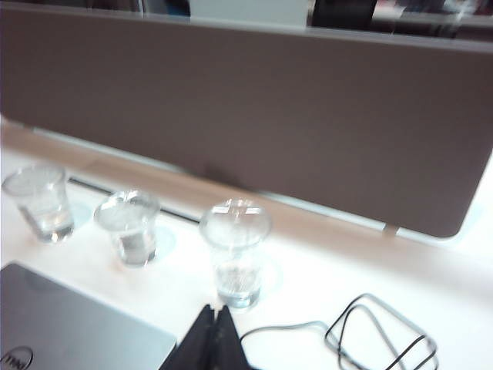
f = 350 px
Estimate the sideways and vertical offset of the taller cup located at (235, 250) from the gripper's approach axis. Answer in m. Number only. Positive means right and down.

-0.015, 0.209

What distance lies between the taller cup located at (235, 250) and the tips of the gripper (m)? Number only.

0.332

